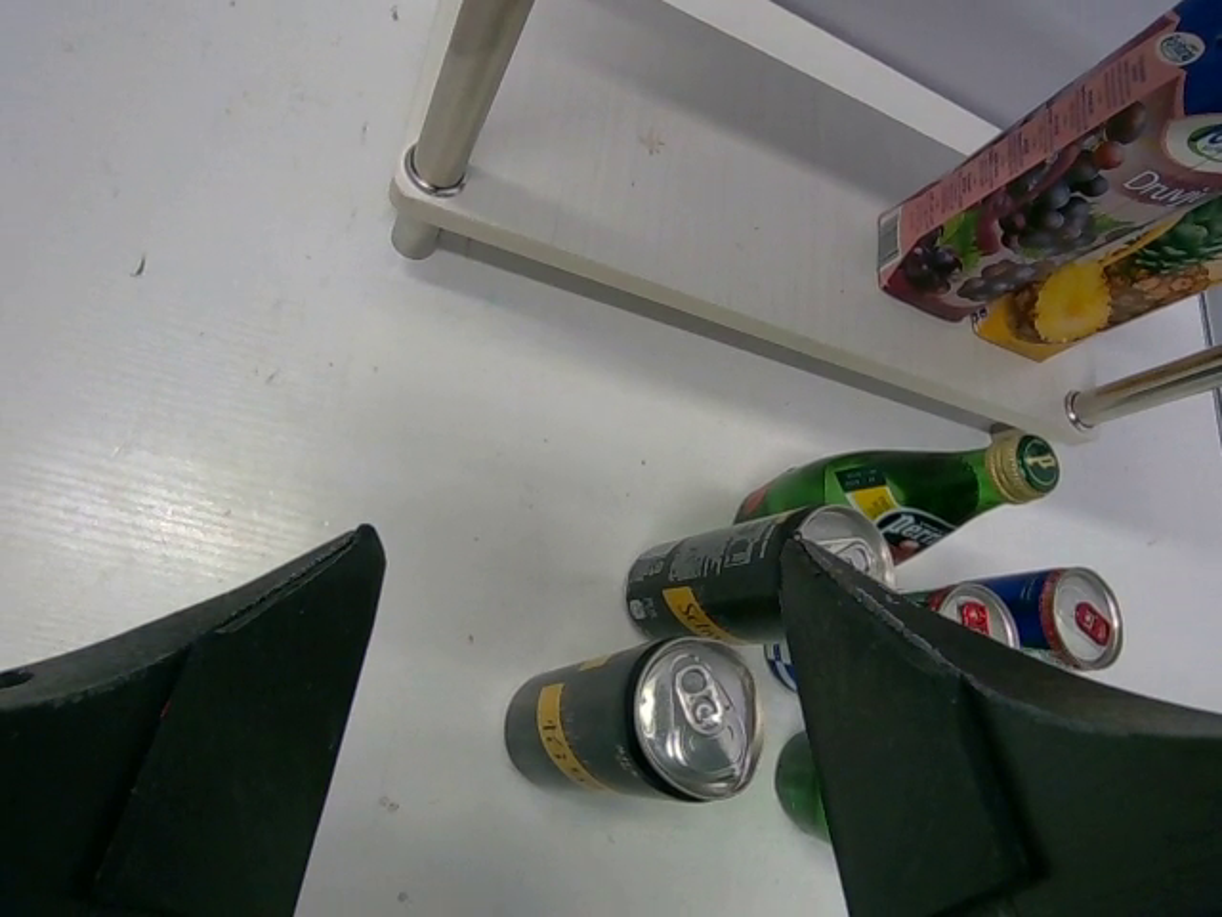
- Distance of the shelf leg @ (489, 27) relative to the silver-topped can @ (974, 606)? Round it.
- Around 32 centimeters.
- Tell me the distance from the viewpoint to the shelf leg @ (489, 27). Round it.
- 27 centimeters from the camera.
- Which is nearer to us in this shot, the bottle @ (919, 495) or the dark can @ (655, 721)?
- It looks like the dark can is nearer.
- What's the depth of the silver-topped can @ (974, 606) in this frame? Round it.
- I'd estimate 34 centimeters.
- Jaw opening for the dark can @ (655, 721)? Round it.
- 5 centimeters, roughly.
